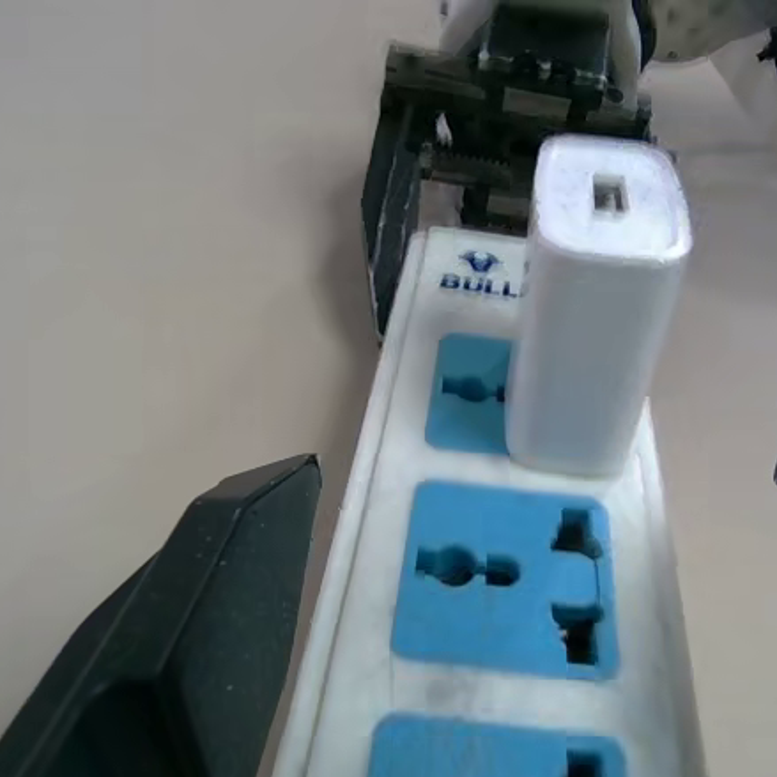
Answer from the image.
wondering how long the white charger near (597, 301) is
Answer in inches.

2.3 in

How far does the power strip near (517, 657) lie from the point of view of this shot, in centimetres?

10.1 cm

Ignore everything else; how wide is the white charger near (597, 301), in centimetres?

2.2 cm

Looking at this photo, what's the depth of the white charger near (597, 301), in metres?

0.099 m

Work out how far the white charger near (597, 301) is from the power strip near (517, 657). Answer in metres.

0.052 m

